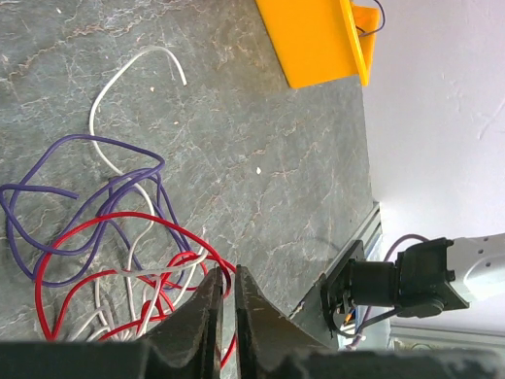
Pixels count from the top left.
[INFO] the yellow bin near 319,45 forward separation from fingertips along the approach axis (m): 0.267
[INFO] the yellow bin near 319,45 left/right of gripper: right
